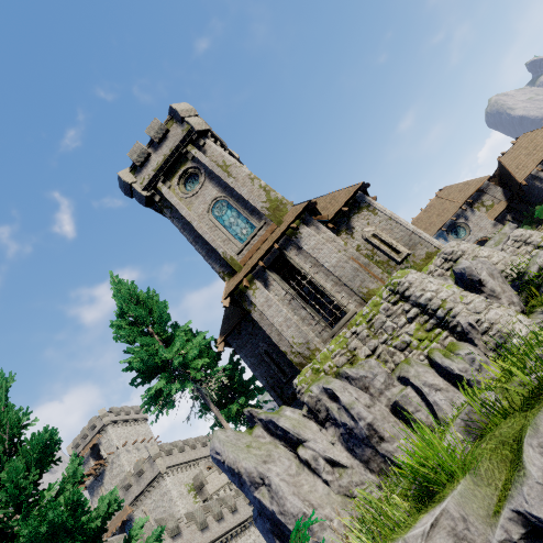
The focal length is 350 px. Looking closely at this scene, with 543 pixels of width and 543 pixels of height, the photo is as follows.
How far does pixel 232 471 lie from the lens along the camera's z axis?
14.0 metres

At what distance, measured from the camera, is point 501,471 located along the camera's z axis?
406 cm

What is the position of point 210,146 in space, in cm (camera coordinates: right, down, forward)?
(-424, -856, 2371)

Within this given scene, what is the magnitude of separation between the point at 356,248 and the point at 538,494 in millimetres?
17295

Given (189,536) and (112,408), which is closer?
(189,536)

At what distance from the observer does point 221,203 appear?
71.5ft

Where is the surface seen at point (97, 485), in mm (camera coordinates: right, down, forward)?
(-30647, 37415, 59398)

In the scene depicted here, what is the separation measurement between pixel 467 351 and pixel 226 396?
1595cm

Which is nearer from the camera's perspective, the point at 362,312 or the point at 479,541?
the point at 479,541

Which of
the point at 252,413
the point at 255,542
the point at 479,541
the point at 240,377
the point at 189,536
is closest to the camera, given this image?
the point at 479,541

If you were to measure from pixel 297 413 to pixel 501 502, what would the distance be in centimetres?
1177

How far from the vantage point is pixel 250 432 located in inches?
632

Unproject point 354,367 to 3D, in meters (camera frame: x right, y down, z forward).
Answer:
(3.25, 3.82, 14.43)

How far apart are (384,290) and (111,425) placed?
2525 inches

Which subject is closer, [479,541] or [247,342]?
[479,541]

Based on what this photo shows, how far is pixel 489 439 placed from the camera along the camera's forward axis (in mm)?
4425

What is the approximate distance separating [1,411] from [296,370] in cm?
1417

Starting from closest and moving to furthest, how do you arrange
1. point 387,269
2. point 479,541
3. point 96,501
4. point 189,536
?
point 479,541 → point 387,269 → point 189,536 → point 96,501

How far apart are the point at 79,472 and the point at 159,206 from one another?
61.6 ft

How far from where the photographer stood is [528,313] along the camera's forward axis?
13.3 m

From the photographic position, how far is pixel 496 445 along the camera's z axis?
4274 mm

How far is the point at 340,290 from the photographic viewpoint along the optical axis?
17.0 meters

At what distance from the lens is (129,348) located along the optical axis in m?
17.8
